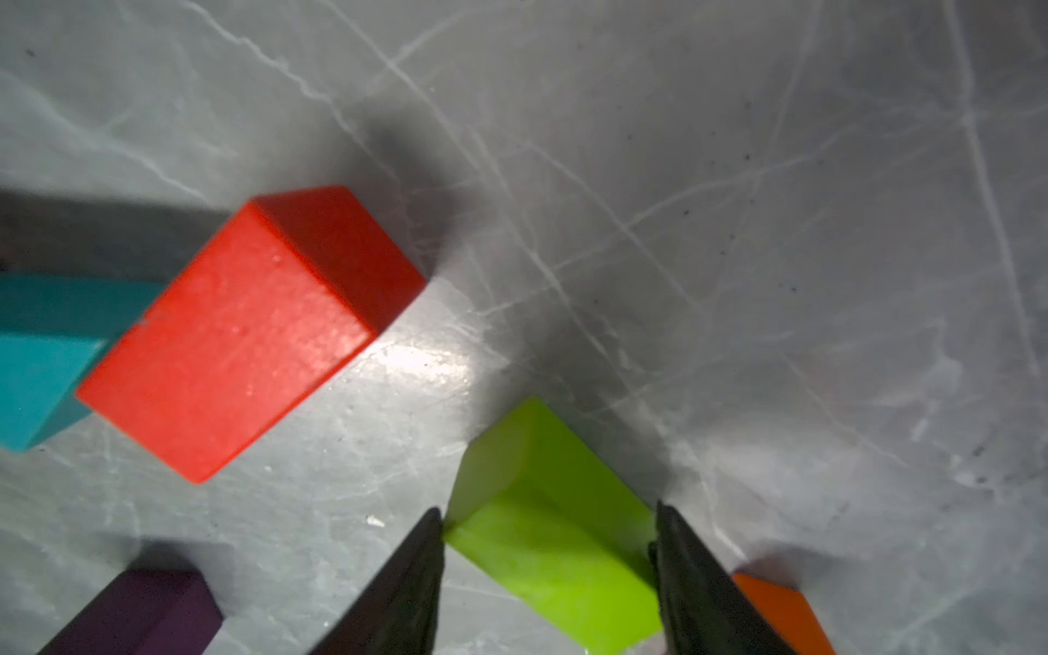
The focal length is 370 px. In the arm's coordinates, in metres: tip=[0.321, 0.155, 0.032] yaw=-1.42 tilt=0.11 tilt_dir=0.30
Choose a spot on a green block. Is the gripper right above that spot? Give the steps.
Green block: pixel (547, 522)
Where the gripper would land: (535, 531)
Error right in the image: about 0.003 m
Error up in the image: about 0.011 m
Image right, in the arm's axes = (cos(yaw), sin(yaw)) = (cos(-1.42), sin(-1.42)) = (0.150, -0.989)
Image up, in the arm's axes = (-sin(yaw), cos(yaw)) = (0.989, 0.150)
Move = error right * image right + error up * image up = 0.003 * (0.150, -0.989) + 0.011 * (0.989, 0.150) = (0.011, -0.001) m
Goal = tip + move = (0.321, 0.155) + (0.011, -0.001) = (0.332, 0.154) m
Length of the move = sqrt(0.011^2 + (-0.001)^2) = 0.011 m
Lined up (within 0.02 m)? 0.011 < 0.02, so yes
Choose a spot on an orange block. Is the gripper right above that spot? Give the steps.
Orange block: pixel (780, 603)
Where the gripper would land: (535, 531)
Error right in the image: about 0.086 m
Error up in the image: about -0.052 m
Image right, in the arm's axes = (cos(yaw), sin(yaw)) = (cos(-1.42), sin(-1.42)) = (0.150, -0.989)
Image up, in the arm's axes = (-sin(yaw), cos(yaw)) = (0.989, 0.150)
Move = error right * image right + error up * image up = 0.086 * (0.150, -0.989) + (-0.052) * (0.989, 0.150) = (-0.039, -0.093) m
Goal = tip + move = (0.321, 0.155) + (-0.039, -0.093) = (0.282, 0.062) m
Length of the move = sqrt((-0.039)^2 + (-0.093)^2) = 0.101 m
Lined up (within 0.02 m)? 0.101 >= 0.02, so no
